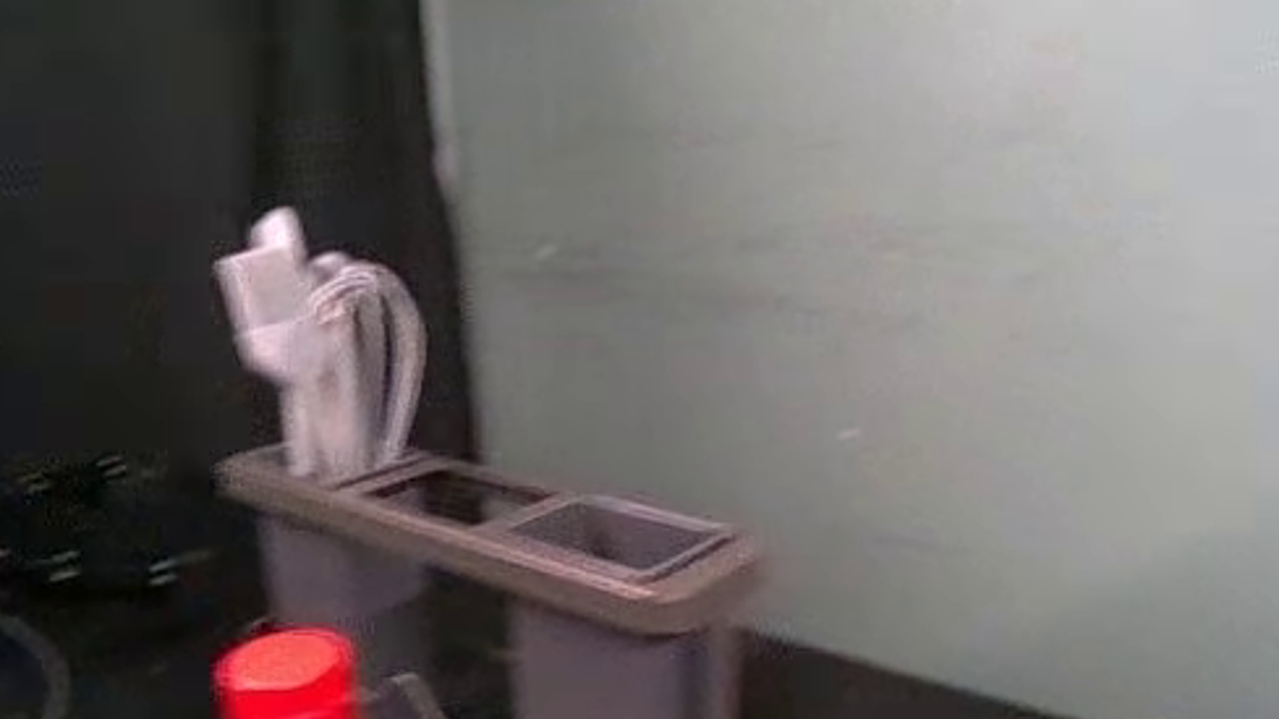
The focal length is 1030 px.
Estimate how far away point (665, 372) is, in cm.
97.2
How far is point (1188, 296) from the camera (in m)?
0.701
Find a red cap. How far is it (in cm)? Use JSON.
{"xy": [286, 681], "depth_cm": 23.1}
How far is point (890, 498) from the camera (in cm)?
87.1
